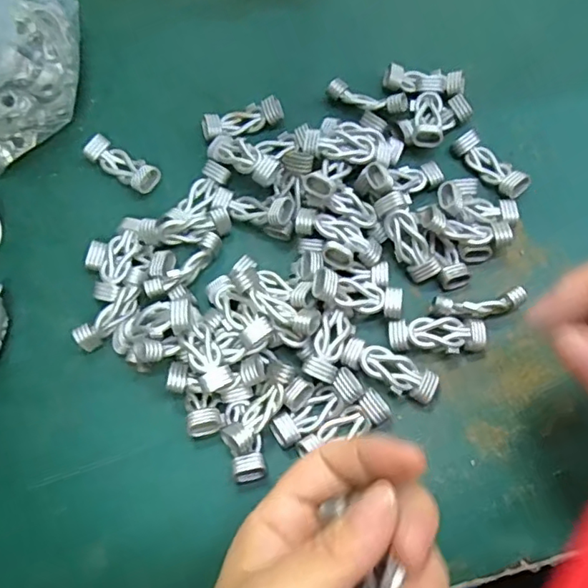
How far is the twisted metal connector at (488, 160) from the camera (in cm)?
30.5
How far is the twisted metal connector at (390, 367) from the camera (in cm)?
26.8
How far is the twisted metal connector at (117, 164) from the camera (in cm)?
30.8
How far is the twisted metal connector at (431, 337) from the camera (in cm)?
27.3
